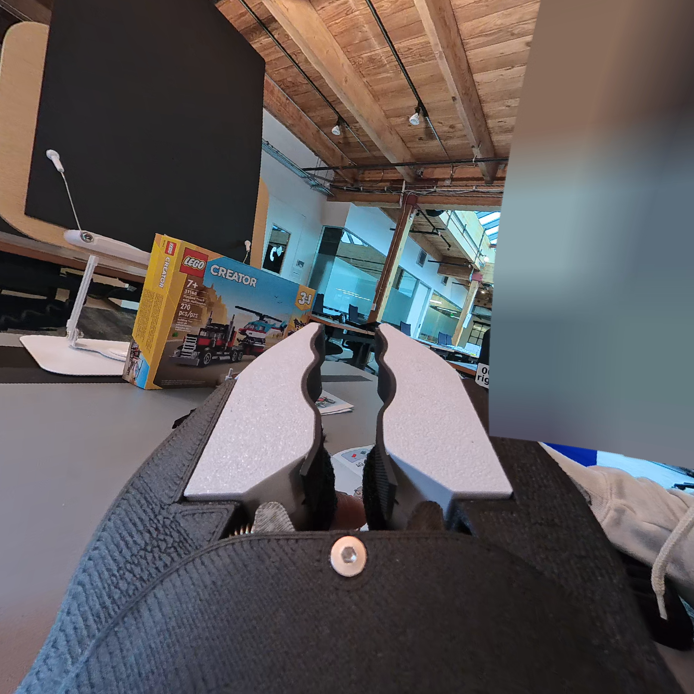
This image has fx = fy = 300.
The camera depth at the lego box near (210, 312) is forty-two centimetres.
The folded leaflet near (330, 404) lies at roughly fifty-three centimetres from the camera.
In camera coordinates, the grey table near (70, 456) has a depth of twenty-three centimetres.
The spot at pixel (330, 55) sits deeper in the scene than the white stand near (70, 351), by two hundred sixty-six centimetres.
Depth-wise, of the spot at pixel (380, 660) and the spot at pixel (359, 347), the nearer is the spot at pixel (380, 660).
As far as I can tell, the spot at pixel (352, 375) is eighty-eight centimetres from the camera.
Between the spot at pixel (198, 122) and the spot at pixel (237, 6), the one more in the foreground is the spot at pixel (198, 122).
